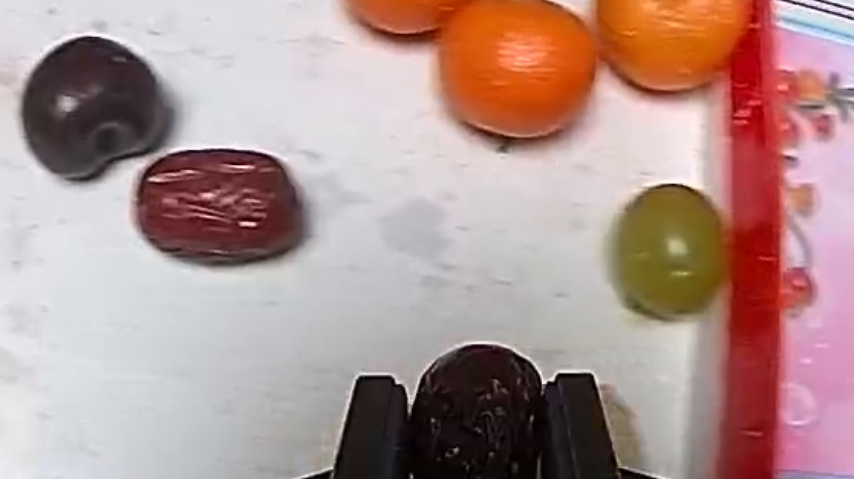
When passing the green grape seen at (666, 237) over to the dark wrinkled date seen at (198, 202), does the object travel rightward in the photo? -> No.
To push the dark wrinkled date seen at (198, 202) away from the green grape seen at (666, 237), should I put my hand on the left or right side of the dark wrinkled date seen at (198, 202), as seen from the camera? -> Right.
